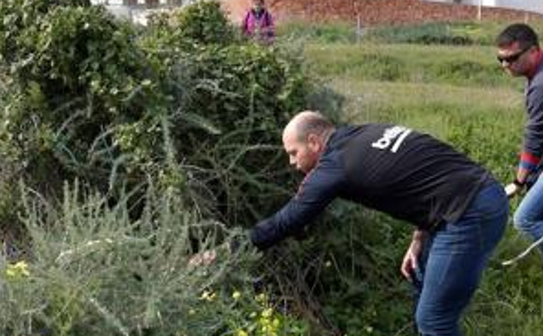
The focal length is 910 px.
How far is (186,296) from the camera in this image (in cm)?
358

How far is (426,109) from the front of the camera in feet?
36.4

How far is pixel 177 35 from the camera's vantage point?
5858mm

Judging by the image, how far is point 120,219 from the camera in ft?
13.1

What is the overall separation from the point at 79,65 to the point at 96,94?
204 millimetres

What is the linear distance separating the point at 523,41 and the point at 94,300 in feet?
11.8

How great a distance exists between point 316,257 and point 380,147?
131cm

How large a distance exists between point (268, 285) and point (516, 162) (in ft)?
14.5

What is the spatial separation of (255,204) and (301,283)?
547 millimetres

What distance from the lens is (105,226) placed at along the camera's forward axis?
11.8 feet

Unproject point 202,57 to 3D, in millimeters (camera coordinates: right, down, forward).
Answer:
(-417, -667, 5486)

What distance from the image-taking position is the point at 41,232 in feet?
11.8

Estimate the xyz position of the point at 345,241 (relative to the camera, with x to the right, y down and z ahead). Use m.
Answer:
(0.43, 0.43, 5.42)

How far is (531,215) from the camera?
5.88 meters

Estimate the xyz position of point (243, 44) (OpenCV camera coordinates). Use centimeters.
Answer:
(-19, -80, 590)

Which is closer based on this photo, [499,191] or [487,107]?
[499,191]

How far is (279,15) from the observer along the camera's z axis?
113ft

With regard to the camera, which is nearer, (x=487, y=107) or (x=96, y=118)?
(x=96, y=118)

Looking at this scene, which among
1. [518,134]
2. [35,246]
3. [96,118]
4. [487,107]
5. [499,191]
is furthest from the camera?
[487,107]

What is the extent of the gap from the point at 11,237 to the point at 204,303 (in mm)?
1520

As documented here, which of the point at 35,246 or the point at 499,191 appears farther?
the point at 499,191

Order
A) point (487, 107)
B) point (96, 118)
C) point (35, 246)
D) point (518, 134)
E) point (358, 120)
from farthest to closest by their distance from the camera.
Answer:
point (487, 107), point (518, 134), point (358, 120), point (96, 118), point (35, 246)

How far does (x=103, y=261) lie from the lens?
11.5 feet
